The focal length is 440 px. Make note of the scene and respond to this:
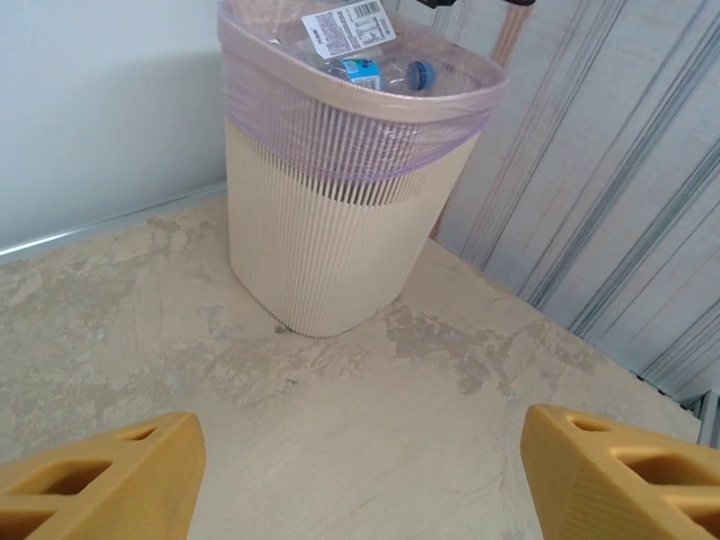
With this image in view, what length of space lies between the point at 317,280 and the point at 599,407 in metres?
0.383

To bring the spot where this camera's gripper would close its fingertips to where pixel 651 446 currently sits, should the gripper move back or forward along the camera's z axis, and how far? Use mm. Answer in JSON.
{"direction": "back", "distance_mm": 23}

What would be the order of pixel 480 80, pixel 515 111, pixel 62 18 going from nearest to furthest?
pixel 480 80
pixel 62 18
pixel 515 111

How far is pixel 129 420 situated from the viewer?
15.67 inches

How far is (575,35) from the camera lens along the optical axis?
21.74 inches

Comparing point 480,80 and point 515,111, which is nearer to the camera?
point 480,80

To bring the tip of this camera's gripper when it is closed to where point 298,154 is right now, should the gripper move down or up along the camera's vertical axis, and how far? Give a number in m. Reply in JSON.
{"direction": "up", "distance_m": 0.127}

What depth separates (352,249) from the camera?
1.377 ft

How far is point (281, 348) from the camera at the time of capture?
1.634 feet

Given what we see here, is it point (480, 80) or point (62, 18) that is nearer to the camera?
point (480, 80)

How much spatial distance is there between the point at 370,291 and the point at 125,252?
0.321 meters

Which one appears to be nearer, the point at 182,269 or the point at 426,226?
the point at 426,226

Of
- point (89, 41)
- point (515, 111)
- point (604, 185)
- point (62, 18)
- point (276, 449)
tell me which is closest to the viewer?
point (276, 449)

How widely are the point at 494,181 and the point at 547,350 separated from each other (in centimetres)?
27.4

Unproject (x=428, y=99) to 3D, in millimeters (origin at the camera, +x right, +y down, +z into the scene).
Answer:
(54, -124, 324)

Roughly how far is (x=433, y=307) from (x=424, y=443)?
0.206 metres

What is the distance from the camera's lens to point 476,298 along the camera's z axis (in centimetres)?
64.2

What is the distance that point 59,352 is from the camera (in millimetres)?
433

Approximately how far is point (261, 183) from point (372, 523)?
32.1 cm

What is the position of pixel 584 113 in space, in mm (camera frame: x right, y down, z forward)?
(304, -205, 578)

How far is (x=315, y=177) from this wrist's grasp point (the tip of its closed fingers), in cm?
29.4

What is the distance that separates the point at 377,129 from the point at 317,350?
0.273 m

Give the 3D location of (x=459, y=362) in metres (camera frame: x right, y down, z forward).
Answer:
(0.128, 0.118, 0.540)

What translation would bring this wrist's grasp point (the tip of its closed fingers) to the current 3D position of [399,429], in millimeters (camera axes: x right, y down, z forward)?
(45, 133, 359)

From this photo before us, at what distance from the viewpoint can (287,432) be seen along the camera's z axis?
0.424 meters

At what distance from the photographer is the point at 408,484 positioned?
411 mm

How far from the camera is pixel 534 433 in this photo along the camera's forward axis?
0.287 feet
